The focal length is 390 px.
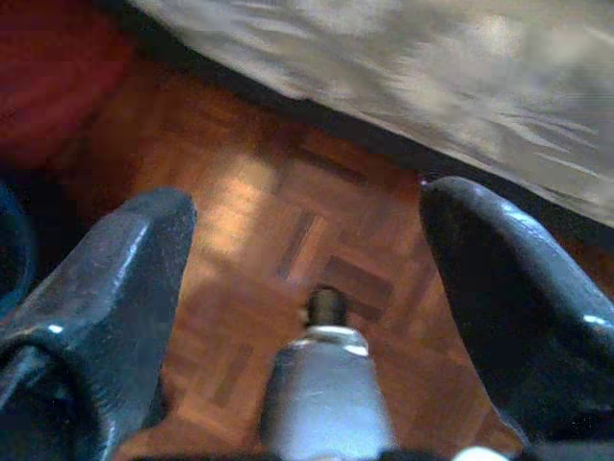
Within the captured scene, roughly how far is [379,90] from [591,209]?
282 mm

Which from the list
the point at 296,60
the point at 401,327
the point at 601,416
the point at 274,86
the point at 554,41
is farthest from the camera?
the point at 401,327

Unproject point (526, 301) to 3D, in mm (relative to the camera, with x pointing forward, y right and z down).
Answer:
(63, 37, 13)

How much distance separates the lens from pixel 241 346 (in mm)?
650

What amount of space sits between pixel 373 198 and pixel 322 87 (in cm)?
27.0

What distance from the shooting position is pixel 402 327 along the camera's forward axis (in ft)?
2.133

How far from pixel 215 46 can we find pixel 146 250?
419mm

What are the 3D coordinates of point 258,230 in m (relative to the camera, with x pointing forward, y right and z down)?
(0.662, -0.080, 0.010)

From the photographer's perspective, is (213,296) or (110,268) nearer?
(110,268)

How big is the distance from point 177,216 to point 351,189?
1.910 ft

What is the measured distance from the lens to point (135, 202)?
0.265 ft

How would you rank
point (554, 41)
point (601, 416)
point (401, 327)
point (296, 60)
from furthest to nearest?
point (401, 327) → point (296, 60) → point (554, 41) → point (601, 416)

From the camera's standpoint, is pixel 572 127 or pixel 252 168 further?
pixel 252 168

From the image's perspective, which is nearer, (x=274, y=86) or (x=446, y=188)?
(x=446, y=188)

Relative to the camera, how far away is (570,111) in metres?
0.294

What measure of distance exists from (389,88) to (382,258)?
350 millimetres

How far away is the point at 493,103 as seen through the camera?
0.318 metres

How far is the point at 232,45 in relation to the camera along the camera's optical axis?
408mm

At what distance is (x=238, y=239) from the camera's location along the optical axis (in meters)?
0.660

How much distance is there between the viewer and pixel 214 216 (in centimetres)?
66.7

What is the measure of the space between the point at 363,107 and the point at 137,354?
0.395 meters

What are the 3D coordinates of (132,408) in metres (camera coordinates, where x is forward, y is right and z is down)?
(0.069, -0.031, 0.033)

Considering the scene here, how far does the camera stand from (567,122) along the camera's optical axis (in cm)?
30.8
